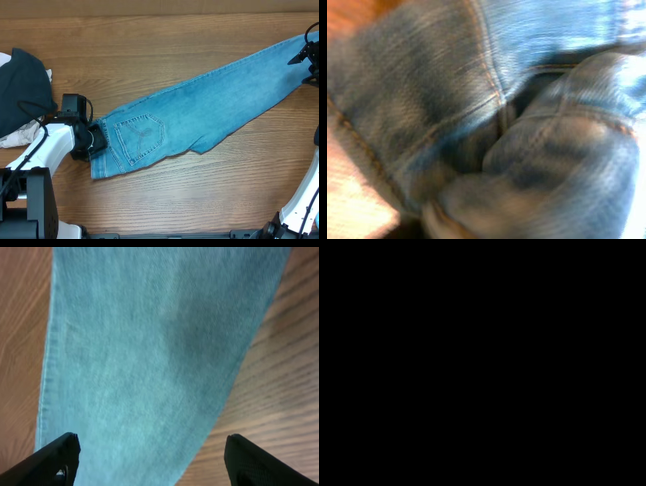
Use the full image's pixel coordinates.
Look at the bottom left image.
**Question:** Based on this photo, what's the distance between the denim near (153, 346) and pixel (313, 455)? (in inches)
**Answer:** Approximately 6.3 inches.

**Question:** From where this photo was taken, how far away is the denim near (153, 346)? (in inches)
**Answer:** About 7.5 inches from the camera.

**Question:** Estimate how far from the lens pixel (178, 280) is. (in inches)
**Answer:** Somewhere near 6.2 inches.

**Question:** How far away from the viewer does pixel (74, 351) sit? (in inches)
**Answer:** Depth: 9.2 inches.

